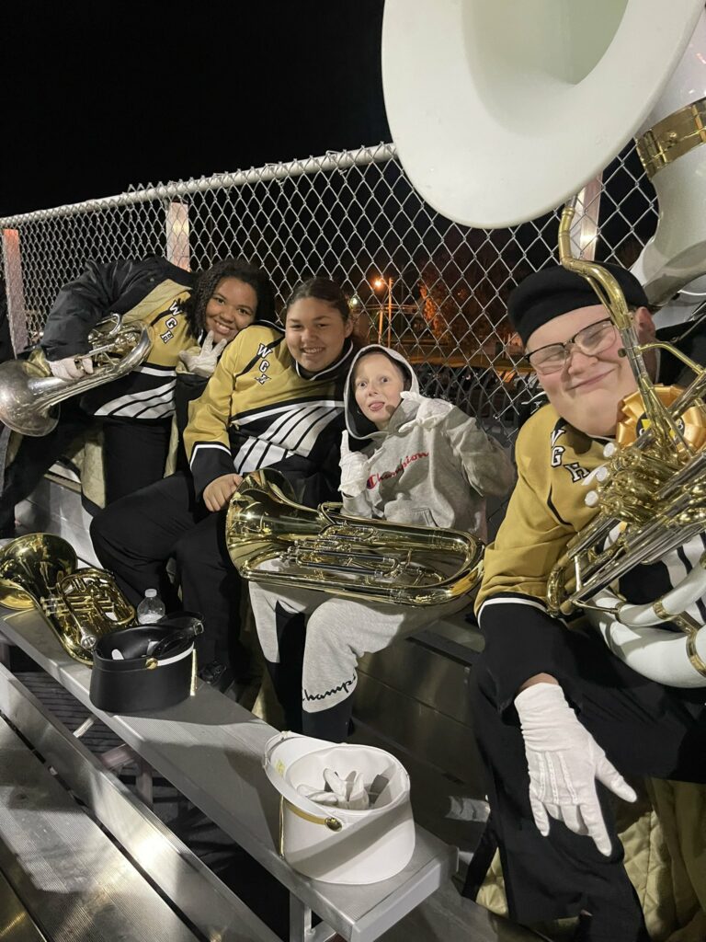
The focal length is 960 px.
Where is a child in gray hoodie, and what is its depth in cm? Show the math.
Position in the image: (378, 486)
Edge pixels: (292, 729), (434, 401)
Apparent size = √((434 − 292)² + (729 − 401)²) = 357 px
Real size ≈ 69.6 cm
Distance from the camera = focal length × real size ÷ apparent size = 960 × 69.6 ÷ 357 = 187.2 cm
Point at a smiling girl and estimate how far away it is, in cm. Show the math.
Position in the image: (230, 444)
Edge pixels: (165, 600), (337, 286)
Apparent size = √((337 − 165)² + (600 − 286)²) = 358 px
Real size ≈ 85.0 cm
Distance from the camera = focal length × real size ÷ apparent size = 960 × 85.0 ÷ 358 = 227.9 cm
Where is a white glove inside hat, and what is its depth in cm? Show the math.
Position in the image: (339, 791)
Edge pixels: (299, 787), (367, 793)
Apparent size = √((367 − 299)² + (793 − 787)²) = 68 px
Real size ≈ 10.1 cm
Distance from the camera = focal length × real size ÷ apparent size = 960 × 10.1 ÷ 68 = 142.6 cm
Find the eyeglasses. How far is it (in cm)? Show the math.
Position in the image: (579, 340)
Edge pixels: (531, 365), (615, 327)
Apparent size = √((615 − 531)² + (365 − 327)²) = 92 px
Real size ≈ 13.5 cm
Distance from the camera = focal length × real size ÷ apparent size = 960 × 13.5 ÷ 92 = 140.9 cm
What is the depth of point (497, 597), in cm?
149.6
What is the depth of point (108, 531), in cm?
239.8
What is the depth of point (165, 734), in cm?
164.3
